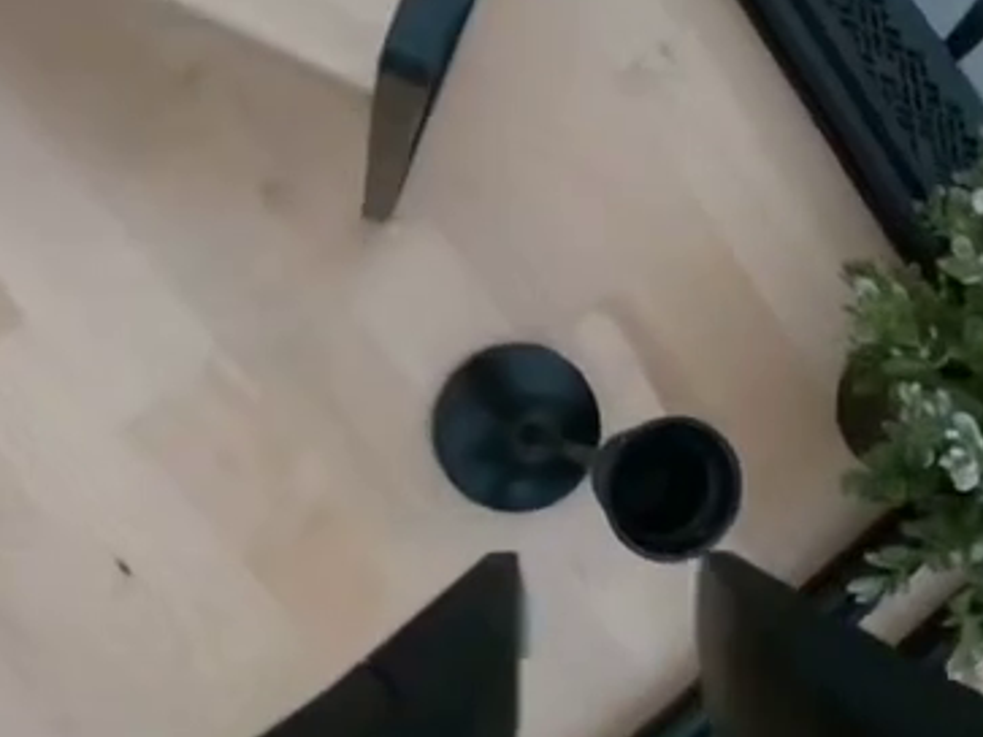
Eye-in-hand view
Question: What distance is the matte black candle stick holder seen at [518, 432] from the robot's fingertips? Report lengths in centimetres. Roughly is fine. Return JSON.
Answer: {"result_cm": 24}

